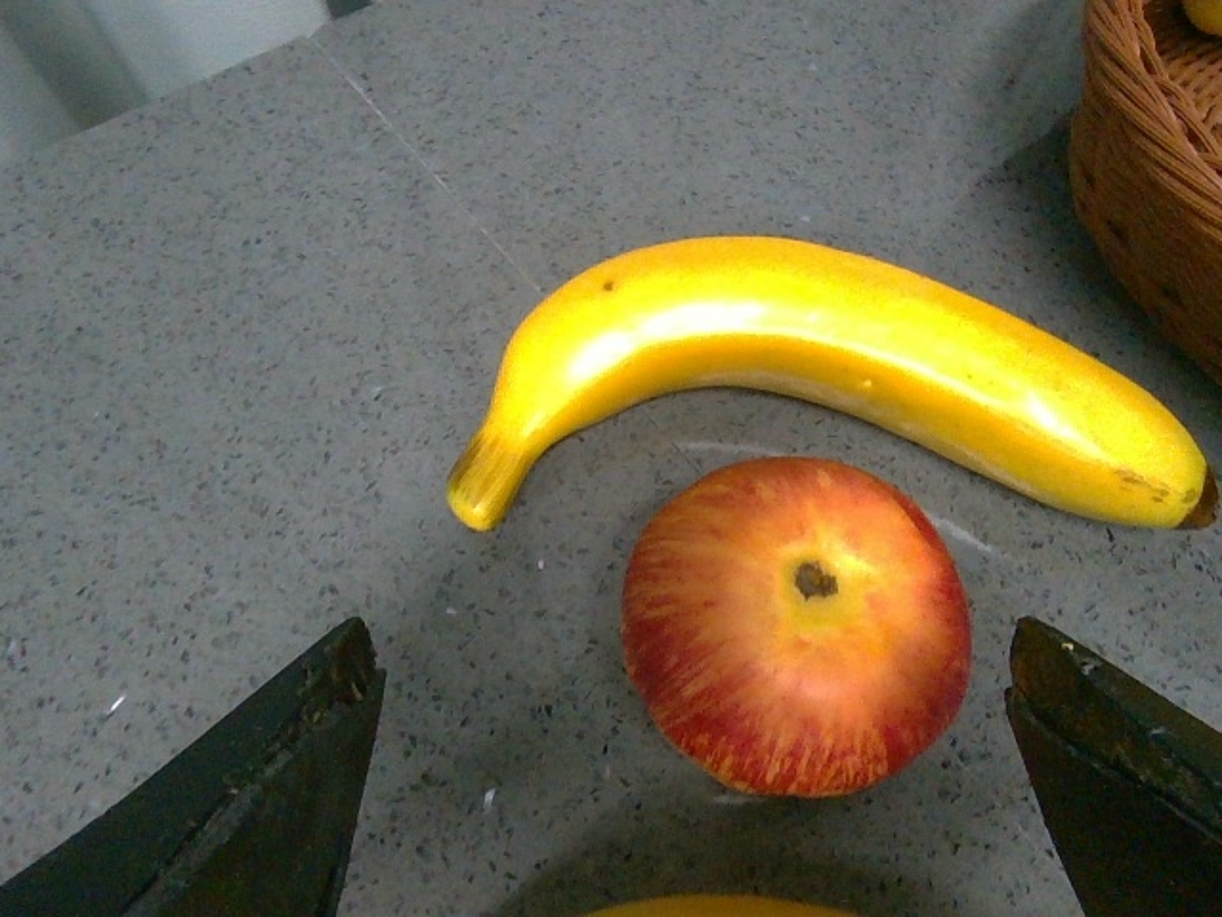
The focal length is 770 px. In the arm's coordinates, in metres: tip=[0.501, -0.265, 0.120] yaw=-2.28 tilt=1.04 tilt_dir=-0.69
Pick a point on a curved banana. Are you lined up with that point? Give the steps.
Curved banana: at (860, 335)
Where the gripper would land if it went straight down: (658, 702)
Error right in the picture ~ 0.053 m
Error up in the picture ~ 0.095 m
Picture right, in the arm's axes = (cos(yaw), sin(yaw)) = (cos(-2.28), sin(-2.28)) = (-0.651, -0.759)
Picture up, in the arm's axes = (-sin(yaw), cos(yaw)) = (0.759, -0.651)
Move = error right * picture right + error up * picture up = 0.053 * (-0.651, -0.759) + 0.095 * (0.759, -0.651) = (0.038, -0.102) m
Target = tip + move = (0.501, -0.265) + (0.038, -0.102) = (0.539, -0.367) m
Distance to move = sqrt(0.038**2 + (-0.102)**2) = 0.109 m
Lined up (within 0.02 m)? 0.109 >= 0.02, so no
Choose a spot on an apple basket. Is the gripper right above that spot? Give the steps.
Apple basket: at (1148, 119)
Where the gripper would land if it went straight down: (658, 702)
Error right in the picture ~ 0.123 m
Error up in the picture ~ 0.140 m
Picture right, in the arm's axes = (cos(yaw), sin(yaw)) = (cos(-2.28), sin(-2.28)) = (-0.651, -0.759)
Picture up, in the arm's axes = (-sin(yaw), cos(yaw)) = (0.759, -0.651)
Move = error right * picture right + error up * picture up = 0.123 * (-0.651, -0.759) + 0.140 * (0.759, -0.651) = (0.026, -0.184) m
Target = tip + move = (0.501, -0.265) + (0.026, -0.184) = (0.527, -0.449) m
Distance to move = sqrt(0.026**2 + (-0.184)**2) = 0.186 m
Lined up (within 0.02 m)? 0.186 >= 0.02, so no
